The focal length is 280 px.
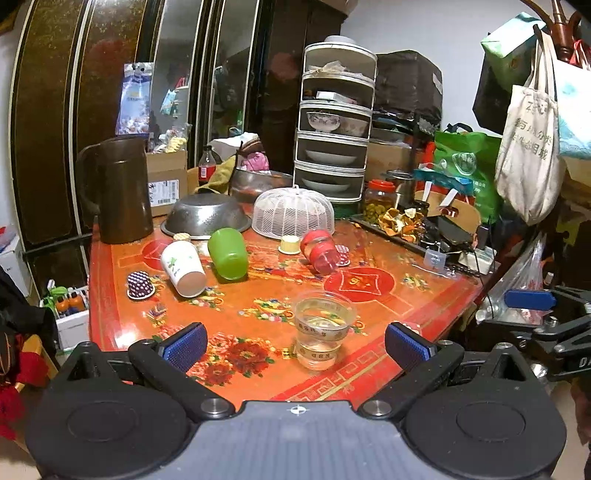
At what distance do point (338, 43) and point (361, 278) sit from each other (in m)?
0.68

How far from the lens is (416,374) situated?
0.07 metres

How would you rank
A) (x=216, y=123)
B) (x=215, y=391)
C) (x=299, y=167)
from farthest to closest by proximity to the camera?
(x=216, y=123), (x=299, y=167), (x=215, y=391)

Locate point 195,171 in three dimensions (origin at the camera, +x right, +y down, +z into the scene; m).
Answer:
(-0.356, -0.320, 0.901)

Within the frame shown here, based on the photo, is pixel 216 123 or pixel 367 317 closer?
pixel 367 317

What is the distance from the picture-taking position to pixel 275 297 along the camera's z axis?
1.517 ft

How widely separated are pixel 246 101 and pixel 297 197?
0.97m

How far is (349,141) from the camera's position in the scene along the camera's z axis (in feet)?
2.51

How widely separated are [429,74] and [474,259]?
984 millimetres

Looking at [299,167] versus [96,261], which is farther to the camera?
[299,167]

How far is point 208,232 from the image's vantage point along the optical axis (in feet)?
2.15

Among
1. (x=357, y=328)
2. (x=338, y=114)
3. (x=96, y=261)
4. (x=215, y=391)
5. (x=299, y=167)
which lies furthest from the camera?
(x=299, y=167)

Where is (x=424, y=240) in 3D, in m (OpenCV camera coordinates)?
(0.349, -0.054, 0.685)

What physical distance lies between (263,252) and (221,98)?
1.07 meters

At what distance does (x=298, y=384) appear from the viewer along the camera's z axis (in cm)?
30.4

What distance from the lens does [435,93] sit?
1.04 meters

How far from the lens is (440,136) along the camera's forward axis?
1067 millimetres

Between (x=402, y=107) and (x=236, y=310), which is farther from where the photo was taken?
(x=402, y=107)

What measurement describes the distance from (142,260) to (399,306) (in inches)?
20.85

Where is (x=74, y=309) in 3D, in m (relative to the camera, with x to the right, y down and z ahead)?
(-0.994, 0.218, 0.929)

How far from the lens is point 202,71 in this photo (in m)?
1.07

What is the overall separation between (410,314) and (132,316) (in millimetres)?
462

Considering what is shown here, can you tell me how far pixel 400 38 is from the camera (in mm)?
1181
